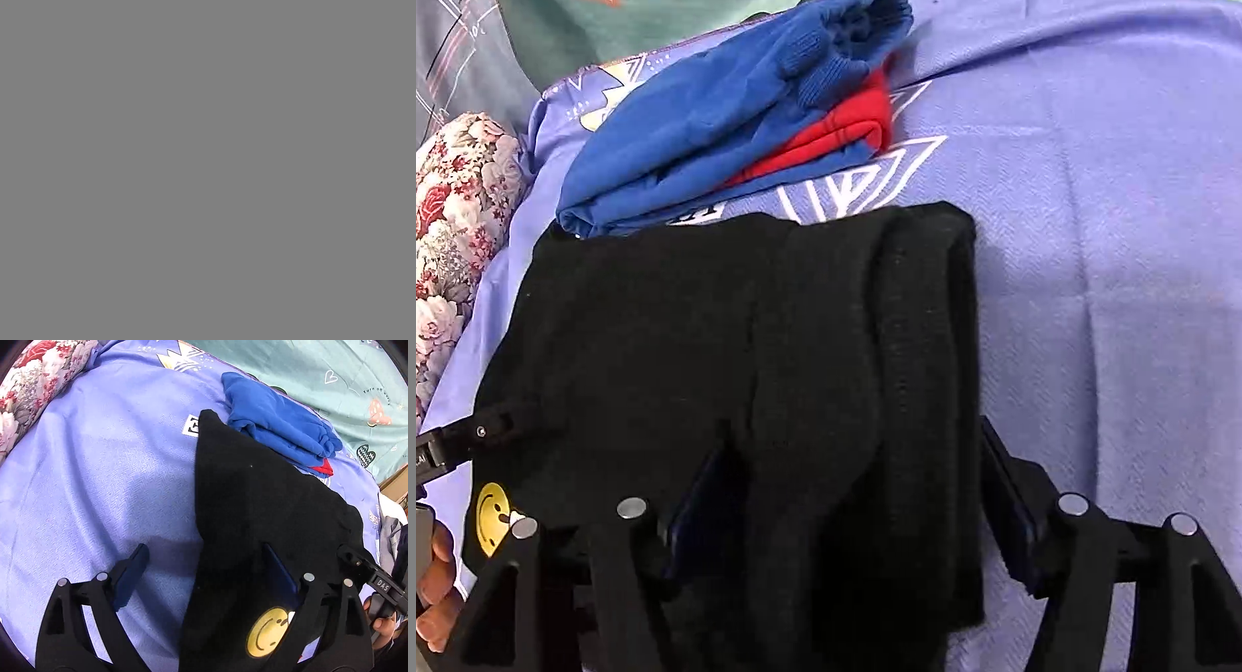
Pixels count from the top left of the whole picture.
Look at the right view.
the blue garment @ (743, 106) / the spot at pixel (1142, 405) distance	7.8 inches
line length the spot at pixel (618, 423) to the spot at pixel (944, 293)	5.3 inches
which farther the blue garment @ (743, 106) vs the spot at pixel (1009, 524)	the blue garment @ (743, 106)
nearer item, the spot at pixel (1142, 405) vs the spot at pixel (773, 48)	the spot at pixel (1142, 405)
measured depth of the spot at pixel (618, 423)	5.9 inches
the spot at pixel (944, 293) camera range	4.3 inches
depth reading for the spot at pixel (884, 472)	3.7 inches
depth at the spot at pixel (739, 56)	8.3 inches
